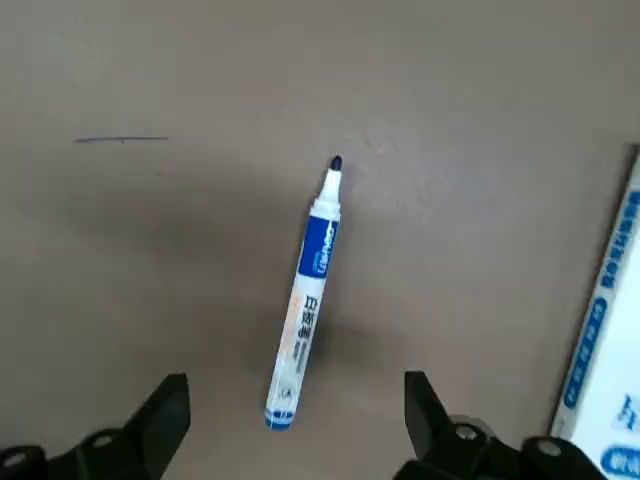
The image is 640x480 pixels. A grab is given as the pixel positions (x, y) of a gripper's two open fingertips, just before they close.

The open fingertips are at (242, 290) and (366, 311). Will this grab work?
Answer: Yes

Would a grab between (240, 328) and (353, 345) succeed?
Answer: Yes

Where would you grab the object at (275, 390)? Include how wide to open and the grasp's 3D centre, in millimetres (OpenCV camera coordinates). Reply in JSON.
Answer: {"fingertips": [[270, 284], [343, 301]], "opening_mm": 38, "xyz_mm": [-7, 25, 193]}

